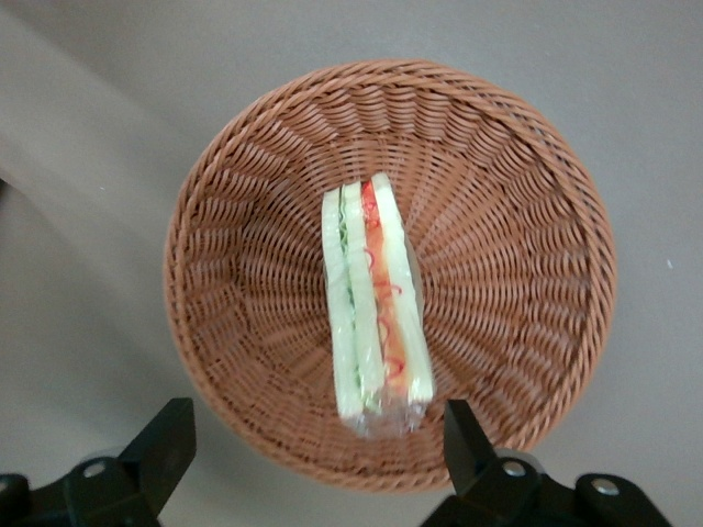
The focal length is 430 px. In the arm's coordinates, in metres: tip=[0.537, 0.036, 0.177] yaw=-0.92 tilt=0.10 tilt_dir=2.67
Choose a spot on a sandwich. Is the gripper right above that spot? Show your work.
Sandwich: pixel (376, 305)
Where the gripper would land: (342, 339)
Offset right in the image ≈ 0.018 m
Offset up in the image ≈ 0.017 m
Image right, in the arm's axes = (cos(yaw), sin(yaw)) = (cos(-0.92), sin(-0.92)) = (0.606, -0.796)
Image up, in the arm's axes = (-sin(yaw), cos(yaw)) = (0.796, 0.606)
Move = offset right × image right + offset up × image up = 0.018 × (0.606, -0.796) + 0.017 × (0.796, 0.606) = (0.024, -0.004) m
New position = tip + move = (0.537, 0.036) + (0.024, -0.004) = (0.561, 0.032) m
Distance to move = √(0.024² + (-0.004)²) = 0.024 m
Lined up (within 0.02 m)? 0.024 ≥ 0.02, so no
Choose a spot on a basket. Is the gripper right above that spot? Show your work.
Basket: pixel (264, 187)
Where the gripper would land: (342, 339)
Offset right in the image ≈ -0.067 m
Offset up in the image ≈ 0.080 m
Image right, in the arm's axes = (cos(yaw), sin(yaw)) = (cos(-0.92), sin(-0.92)) = (0.606, -0.796)
Image up, in the arm's axes = (-sin(yaw), cos(yaw)) = (0.796, 0.606)
Move = offset right × image right + offset up × image up = -0.067 × (0.606, -0.796) + 0.080 × (0.796, 0.606) = (0.023, 0.102) m
New position = tip + move = (0.537, 0.036) + (0.023, 0.102) = (0.560, 0.138) m
Distance to move = √(0.023² + 0.102²) = 0.105 m
Lined up (within 0.02 m)? 0.105 ≥ 0.02, so no
